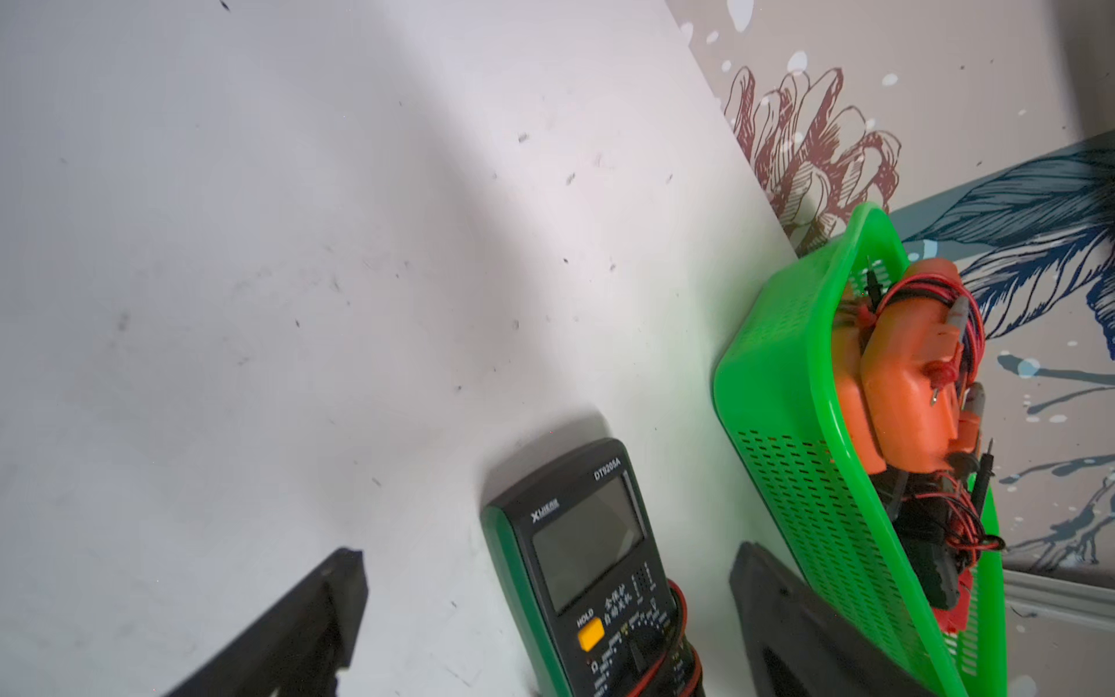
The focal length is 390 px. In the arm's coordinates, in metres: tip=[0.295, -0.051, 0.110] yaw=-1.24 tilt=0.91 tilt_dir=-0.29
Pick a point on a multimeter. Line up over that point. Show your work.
Multimeter: pixel (592, 562)
Spot straight below the gripper: (416, 505)
Gap right in the picture ≈ 0.077 m
Gap up in the picture ≈ -0.028 m
Picture right, in the arm's axes = (cos(yaw), sin(yaw)) = (cos(-1.24), sin(-1.24)) = (0.325, -0.946)
Picture up, in the arm's axes = (-sin(yaw), cos(yaw)) = (0.946, 0.325)
Move = gap right × picture right + gap up × picture up = 0.077 × (0.325, -0.946) + (-0.028) × (0.946, 0.325) = (-0.001, -0.082) m
Goal = tip + move = (0.295, -0.051) + (-0.001, -0.082) = (0.294, -0.133) m
Distance to move = √((-0.001)² + (-0.082)²) = 0.082 m
Lined up to begin with (within 0.02 m)? 0.082 ≥ 0.02, so no
